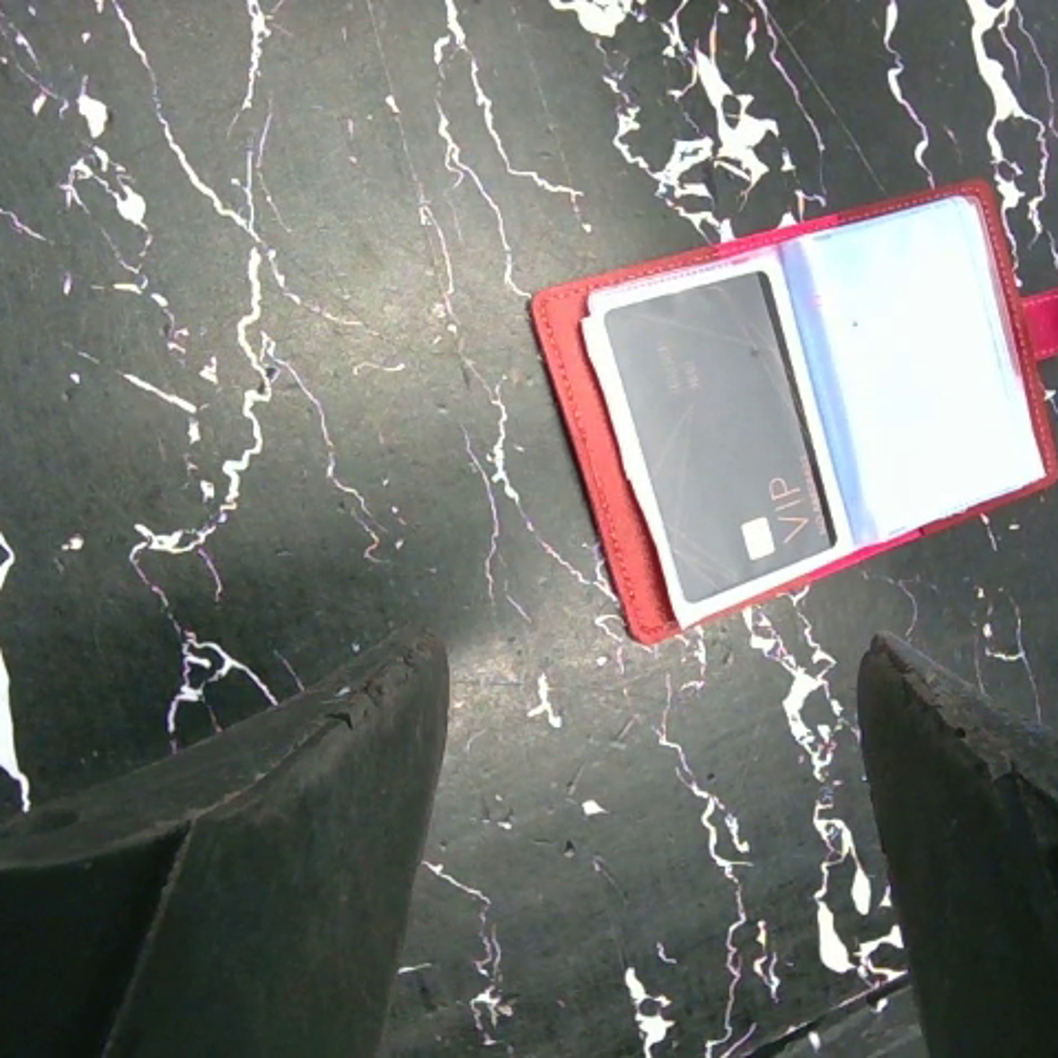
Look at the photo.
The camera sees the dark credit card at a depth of 0.270 m.
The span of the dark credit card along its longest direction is 0.086 m.
